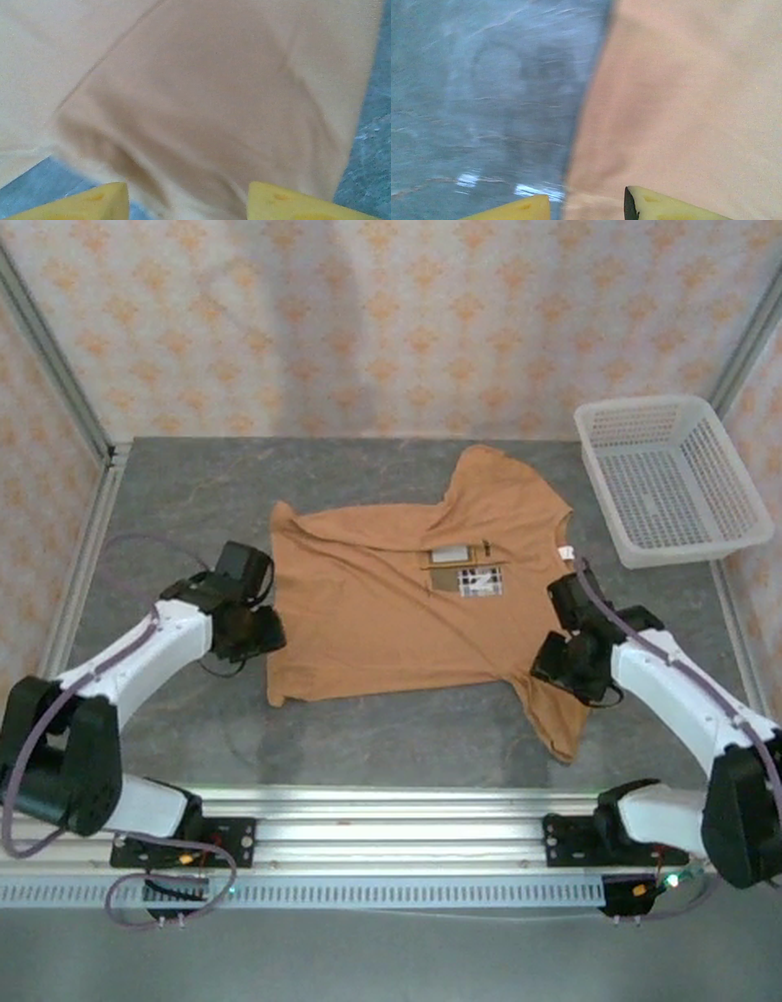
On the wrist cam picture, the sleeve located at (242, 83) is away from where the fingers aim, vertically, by 16 millimetres up.
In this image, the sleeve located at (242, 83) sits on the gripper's right.
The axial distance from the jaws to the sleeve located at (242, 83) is 52 millimetres.
